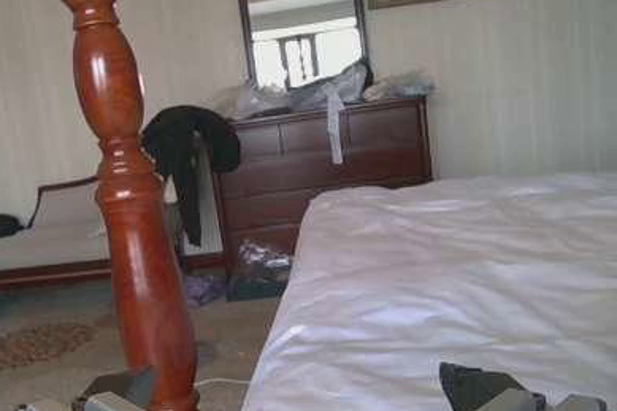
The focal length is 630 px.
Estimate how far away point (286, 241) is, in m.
3.411
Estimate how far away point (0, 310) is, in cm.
360.1
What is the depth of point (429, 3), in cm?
356.1
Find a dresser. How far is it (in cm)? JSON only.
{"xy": [286, 169], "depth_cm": 333.9}
